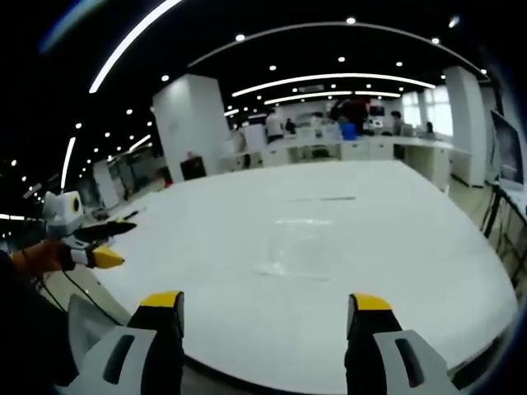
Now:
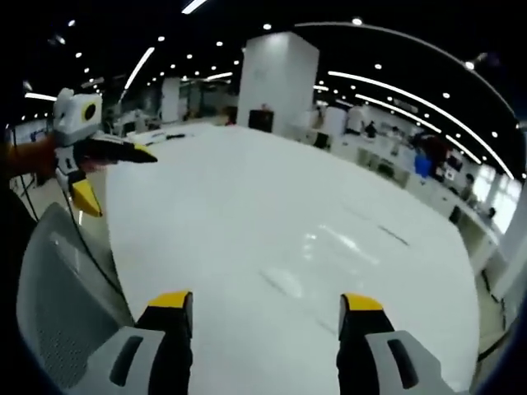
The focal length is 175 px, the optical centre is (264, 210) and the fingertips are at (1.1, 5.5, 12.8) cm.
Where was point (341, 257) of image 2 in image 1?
[308, 233]
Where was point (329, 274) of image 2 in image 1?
[303, 247]
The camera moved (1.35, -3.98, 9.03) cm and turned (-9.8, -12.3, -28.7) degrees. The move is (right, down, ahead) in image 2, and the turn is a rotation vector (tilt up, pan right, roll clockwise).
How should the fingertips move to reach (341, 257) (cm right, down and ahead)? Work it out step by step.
Same point in image 1: (308, 233)
Lens distortion: too large to triangulate
Estimated depth ≈ 32.5 cm
Right of the camera ≈ 15.8 cm
Down from the camera ≈ 9.8 cm
From the fingertips = (right, down, depth) − fingertips = (15.8, 9.8, 32.5) − (1.1, 5.5, 12.8) = (14.7, 4.3, 19.7) cm
Between the fingers? no
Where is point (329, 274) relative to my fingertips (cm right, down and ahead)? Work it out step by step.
Same point in image 1: (303, 247)
Lens distortion: too large to triangulate
Estimated depth ≈ 28.8 cm
Right of the camera ≈ 12.0 cm
Down from the camera ≈ 11.7 cm
From the fingertips = (right, down, depth) − fingertips = (12.0, 11.7, 28.8) − (1.1, 5.5, 12.8) = (10.9, 6.2, 16.0) cm
Between the fingers? no
